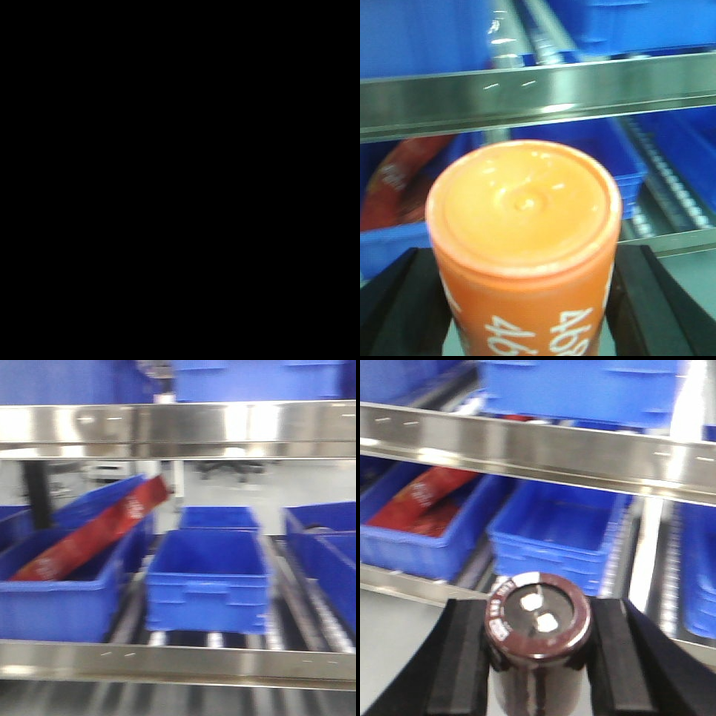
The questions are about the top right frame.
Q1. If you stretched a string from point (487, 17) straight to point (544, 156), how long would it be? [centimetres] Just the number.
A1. 48.8

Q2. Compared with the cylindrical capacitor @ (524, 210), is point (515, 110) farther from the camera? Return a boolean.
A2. true

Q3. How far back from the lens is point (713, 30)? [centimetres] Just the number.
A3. 70.9

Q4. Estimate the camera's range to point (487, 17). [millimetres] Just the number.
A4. 535

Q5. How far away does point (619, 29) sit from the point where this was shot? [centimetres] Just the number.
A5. 67.0

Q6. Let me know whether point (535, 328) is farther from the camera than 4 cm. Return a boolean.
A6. true

